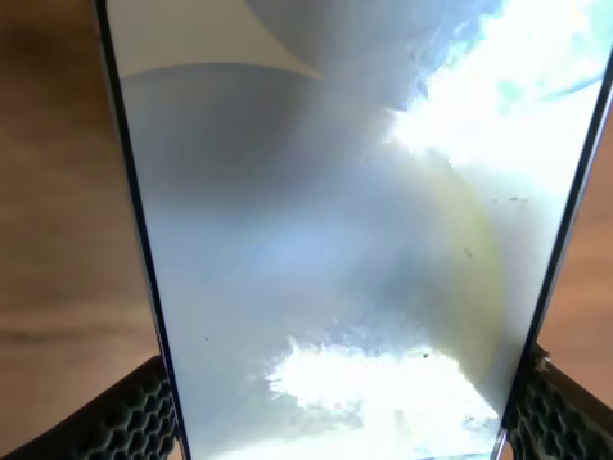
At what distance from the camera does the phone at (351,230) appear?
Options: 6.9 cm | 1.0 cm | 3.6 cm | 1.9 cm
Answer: 6.9 cm
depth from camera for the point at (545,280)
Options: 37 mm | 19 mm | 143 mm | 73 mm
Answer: 73 mm
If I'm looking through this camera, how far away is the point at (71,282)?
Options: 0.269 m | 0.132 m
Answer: 0.132 m
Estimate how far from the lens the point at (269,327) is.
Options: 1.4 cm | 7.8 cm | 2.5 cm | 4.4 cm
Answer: 7.8 cm
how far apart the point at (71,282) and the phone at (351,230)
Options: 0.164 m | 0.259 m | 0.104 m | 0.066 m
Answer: 0.104 m
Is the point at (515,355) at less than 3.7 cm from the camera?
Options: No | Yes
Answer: No
